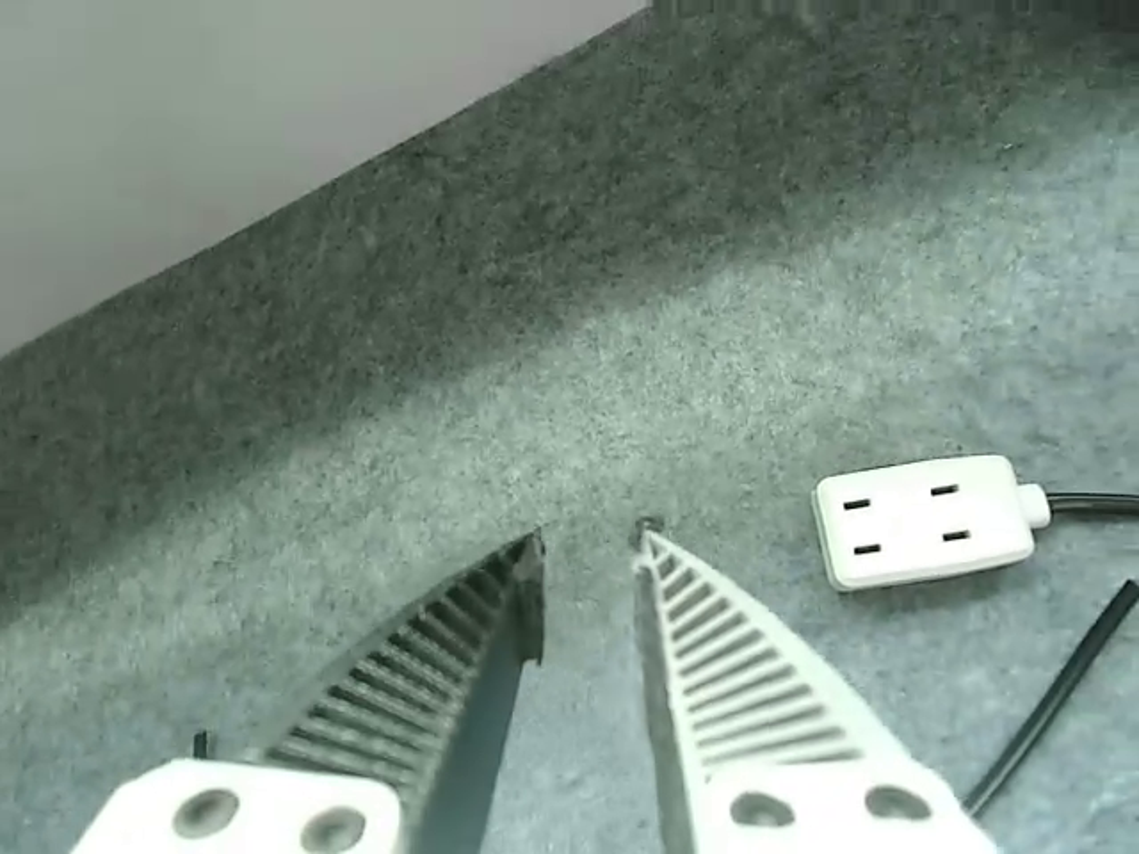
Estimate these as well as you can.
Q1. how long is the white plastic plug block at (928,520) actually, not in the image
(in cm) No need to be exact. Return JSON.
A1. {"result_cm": 6}

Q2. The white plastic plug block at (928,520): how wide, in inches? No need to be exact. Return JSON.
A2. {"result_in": 1}

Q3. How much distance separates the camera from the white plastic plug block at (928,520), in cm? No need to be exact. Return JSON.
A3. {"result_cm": 20}

